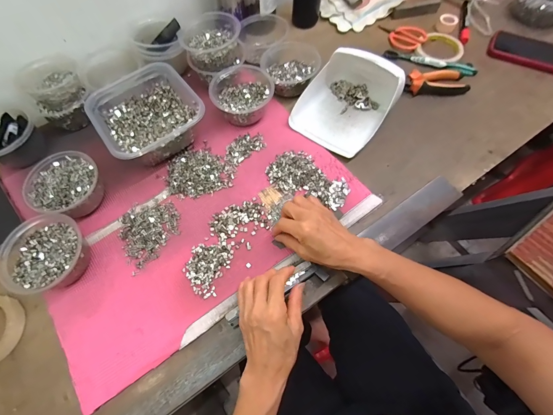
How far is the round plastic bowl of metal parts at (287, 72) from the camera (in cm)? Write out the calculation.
Edges: (260, 66), (321, 66)
Real size ~ 12.6 cm
Apparent size = 321 - 260 = 61 px
Focal length ~ 280 px
Distance from the camera = focal length * real size / apparent size = 280 * 12.6 / 61 = 57.8 cm
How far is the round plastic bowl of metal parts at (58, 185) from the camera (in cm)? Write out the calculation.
Edges: (22, 187), (104, 187)
Real size ~ 14.0 cm
Apparent size = 104 - 22 = 82 px
Distance from the camera = focal length * real size / apparent size = 280 * 14.0 / 82 = 47.8 cm
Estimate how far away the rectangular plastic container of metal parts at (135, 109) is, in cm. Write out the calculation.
Edges: (103, 141), (192, 89)
Real size ~ 19.3 cm
Apparent size = sqrt((192 - 103)**2 + (141 - 89)**2) = 103 px
Distance from the camera = focal length * real size / apparent size = 280 * 19.3 / 103 = 52.5 cm
